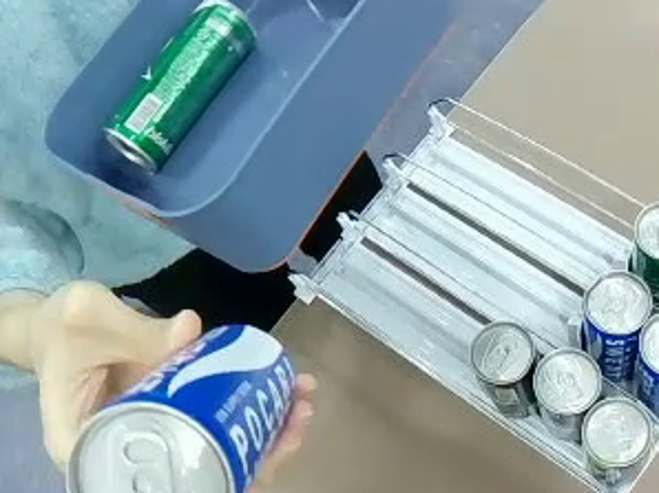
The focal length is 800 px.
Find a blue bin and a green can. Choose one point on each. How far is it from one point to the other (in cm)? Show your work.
Blue bin: at (343, 71), depth ≈ 54.5 cm
Green can: at (202, 56), depth ≈ 60.9 cm
Offset in the image plane ≈ 12.3 cm
Depth offset = 60.9 - 54.5 = 6.4 cm
Distance = sqrt(offset in the image plane^2 + depth offset^2) = sqrt(12.3^2 + 6.4^2) = 13.9 cm
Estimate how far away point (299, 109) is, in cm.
52.2
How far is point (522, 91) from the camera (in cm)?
82.9
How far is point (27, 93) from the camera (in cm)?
60.2
